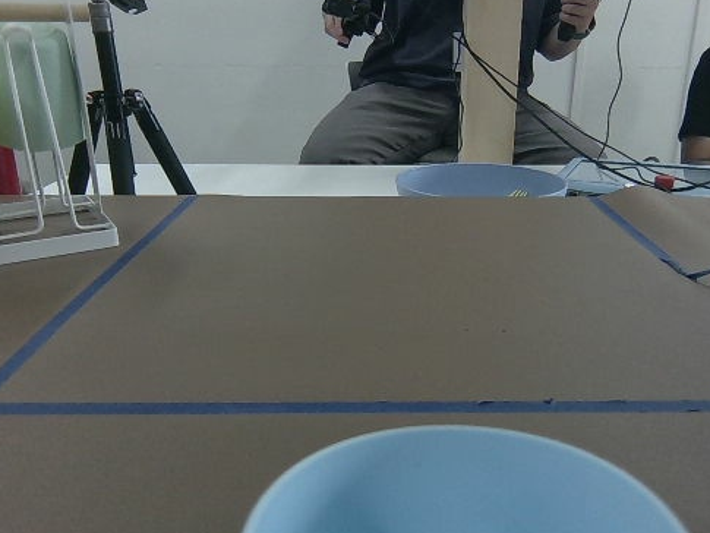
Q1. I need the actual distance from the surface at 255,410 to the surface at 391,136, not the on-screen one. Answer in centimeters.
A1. 123.2

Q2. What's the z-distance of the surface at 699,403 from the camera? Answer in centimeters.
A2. 30.9

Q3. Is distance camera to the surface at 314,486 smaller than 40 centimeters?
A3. Yes

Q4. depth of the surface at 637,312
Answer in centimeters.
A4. 40.9

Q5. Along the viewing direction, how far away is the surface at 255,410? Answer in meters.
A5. 0.313

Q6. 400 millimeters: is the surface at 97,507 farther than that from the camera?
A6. No

